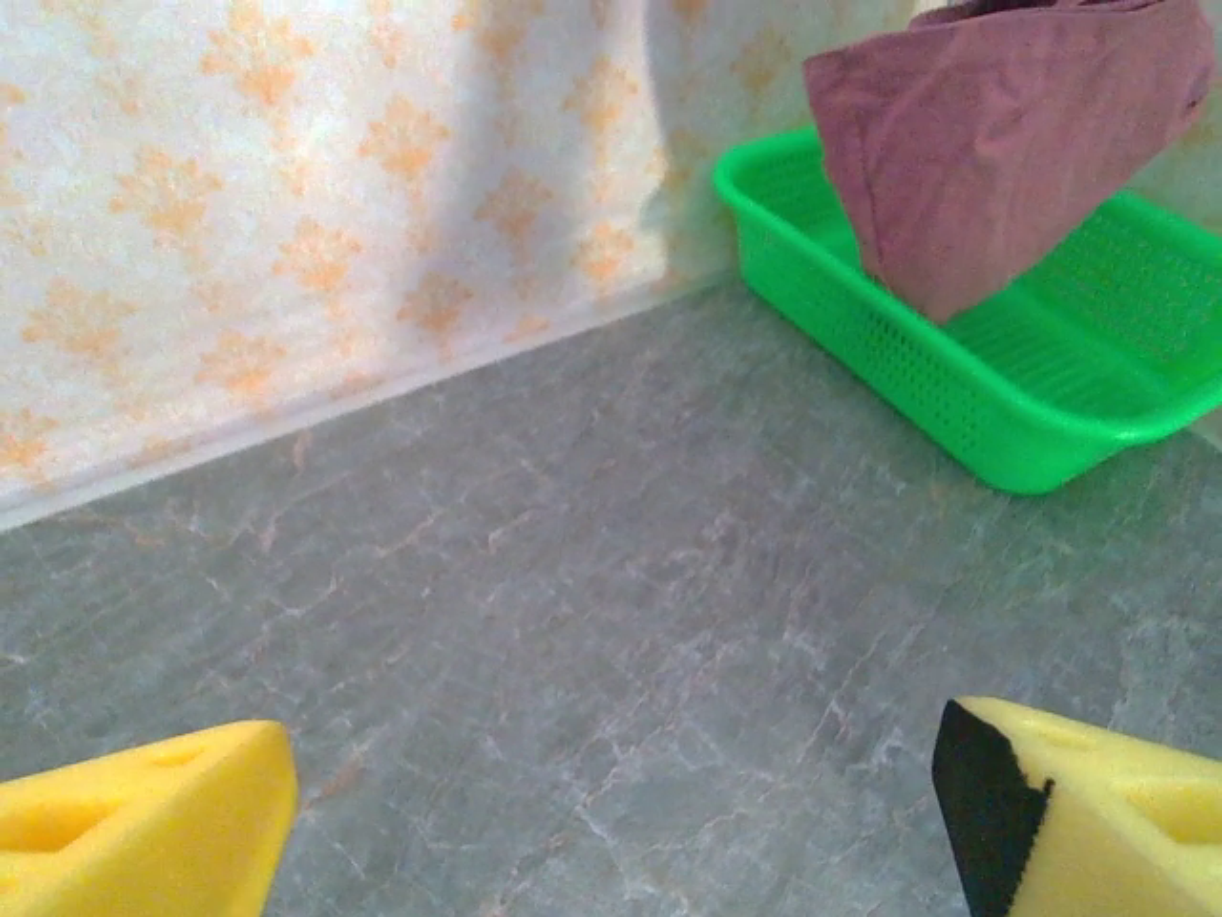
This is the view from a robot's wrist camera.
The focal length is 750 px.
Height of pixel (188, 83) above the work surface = 0.213 m.
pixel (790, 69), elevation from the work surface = 0.148 m.
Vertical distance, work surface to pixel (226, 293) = 0.090 m.
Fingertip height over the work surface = 0.277 m.
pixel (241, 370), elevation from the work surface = 0.032 m.
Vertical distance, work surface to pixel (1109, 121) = 0.215 m.
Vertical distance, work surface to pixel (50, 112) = 0.211 m.
